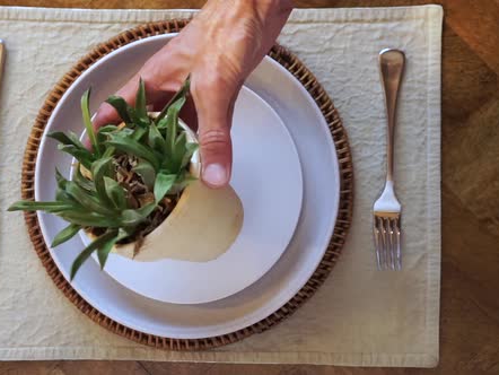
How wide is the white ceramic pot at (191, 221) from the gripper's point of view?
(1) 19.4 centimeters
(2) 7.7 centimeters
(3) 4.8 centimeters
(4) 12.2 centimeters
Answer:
4
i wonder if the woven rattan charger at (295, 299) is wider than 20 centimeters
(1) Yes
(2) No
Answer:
1
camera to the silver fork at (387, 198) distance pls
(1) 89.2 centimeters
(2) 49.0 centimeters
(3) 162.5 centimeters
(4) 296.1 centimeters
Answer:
1
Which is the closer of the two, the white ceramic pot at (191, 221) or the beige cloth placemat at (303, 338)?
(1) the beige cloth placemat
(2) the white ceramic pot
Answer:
2
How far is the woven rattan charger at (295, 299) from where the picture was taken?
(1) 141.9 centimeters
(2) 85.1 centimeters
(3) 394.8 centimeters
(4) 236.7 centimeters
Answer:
2
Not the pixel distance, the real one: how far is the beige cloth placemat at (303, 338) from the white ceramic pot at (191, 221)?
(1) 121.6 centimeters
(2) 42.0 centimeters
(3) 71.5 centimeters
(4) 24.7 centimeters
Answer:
4
